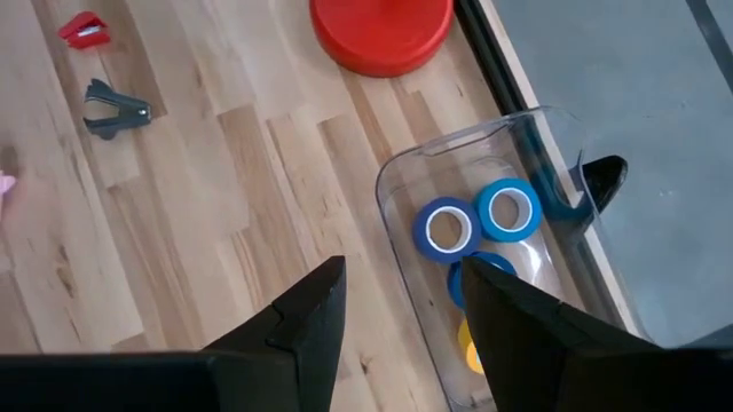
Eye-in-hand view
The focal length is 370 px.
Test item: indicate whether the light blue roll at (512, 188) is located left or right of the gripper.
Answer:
Right, that's it.
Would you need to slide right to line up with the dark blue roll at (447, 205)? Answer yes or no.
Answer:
yes
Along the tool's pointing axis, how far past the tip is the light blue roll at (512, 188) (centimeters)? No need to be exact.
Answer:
The light blue roll at (512, 188) is 24 centimeters ahead.
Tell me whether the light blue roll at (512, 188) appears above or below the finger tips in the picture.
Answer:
In the picture, the light blue roll at (512, 188) is above the finger tips.
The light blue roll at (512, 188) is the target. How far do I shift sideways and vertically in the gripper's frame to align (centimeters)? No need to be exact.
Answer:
The in-plane displacement from the gripper axis to the light blue roll at (512, 188) amounts to 12 centimeters to the right and 5 centimeters down.
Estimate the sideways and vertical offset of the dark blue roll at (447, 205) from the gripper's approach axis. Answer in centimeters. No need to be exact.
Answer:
The sideways and vertical offset from the gripper's axis to the dark blue roll at (447, 205) is 6 centimeters to the right and 7 centimeters down.
